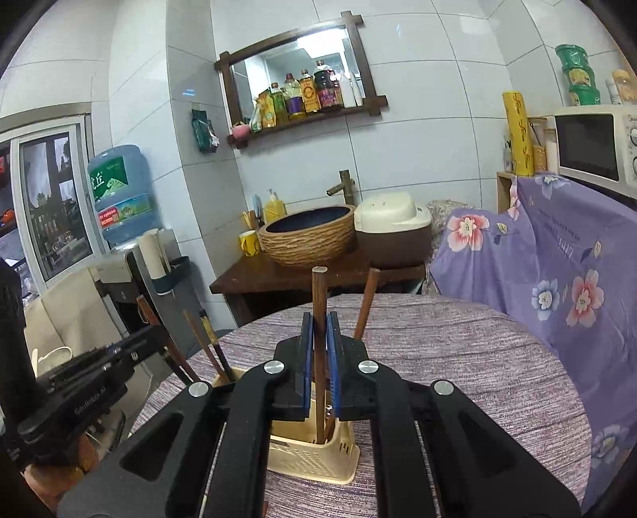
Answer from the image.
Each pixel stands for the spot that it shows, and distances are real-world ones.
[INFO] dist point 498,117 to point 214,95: 140.3 centimeters
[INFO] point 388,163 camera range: 101.7 centimeters
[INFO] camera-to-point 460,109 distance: 82.7 centimeters
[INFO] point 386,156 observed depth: 100.7 centimeters
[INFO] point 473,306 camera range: 43.5 centimeters
